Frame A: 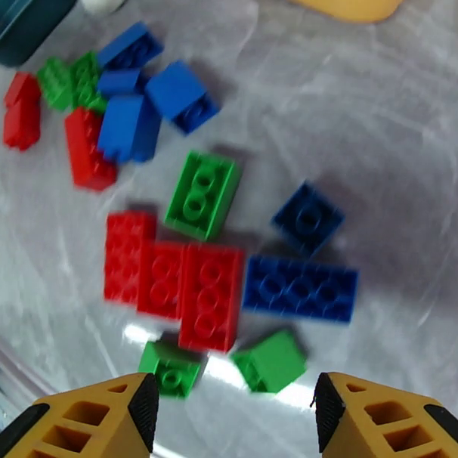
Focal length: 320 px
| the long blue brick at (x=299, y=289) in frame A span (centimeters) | 6.5 |
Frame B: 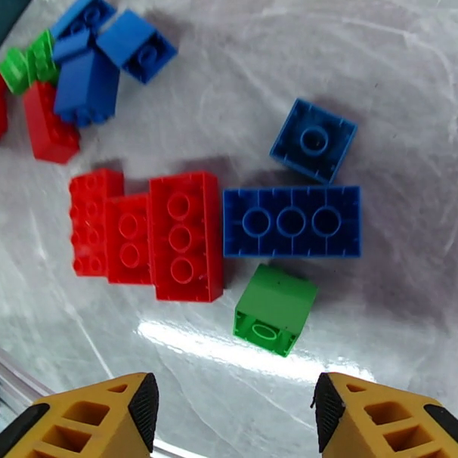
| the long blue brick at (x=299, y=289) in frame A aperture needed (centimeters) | 3.2 |
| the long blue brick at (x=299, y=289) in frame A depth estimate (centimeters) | 17.8 |
